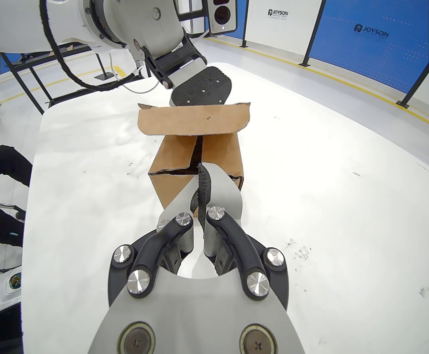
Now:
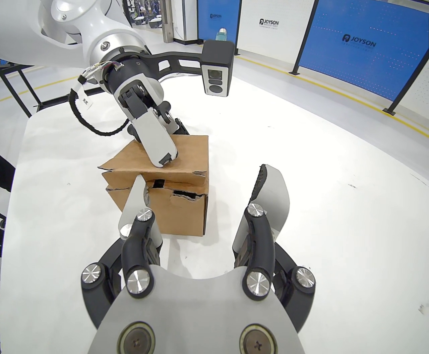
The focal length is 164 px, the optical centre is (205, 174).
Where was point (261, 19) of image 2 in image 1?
[270, 10]
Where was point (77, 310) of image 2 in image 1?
[93, 284]
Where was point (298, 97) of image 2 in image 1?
[308, 89]
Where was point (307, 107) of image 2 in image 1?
[317, 99]
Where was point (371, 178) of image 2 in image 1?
[377, 168]
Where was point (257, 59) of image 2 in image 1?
[265, 51]
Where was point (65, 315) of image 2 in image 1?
[81, 289]
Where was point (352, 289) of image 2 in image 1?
[354, 273]
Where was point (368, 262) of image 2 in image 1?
[370, 248]
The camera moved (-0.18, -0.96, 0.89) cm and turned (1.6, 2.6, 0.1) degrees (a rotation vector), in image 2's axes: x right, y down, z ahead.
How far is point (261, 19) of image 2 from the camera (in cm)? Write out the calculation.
In image 1: (270, 10)
Lens distortion: too large to triangulate
Estimated depth ~ 222.3 cm
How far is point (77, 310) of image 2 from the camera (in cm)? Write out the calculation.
In image 1: (93, 284)
Lens distortion: too large to triangulate
Estimated depth ~ 14.2 cm
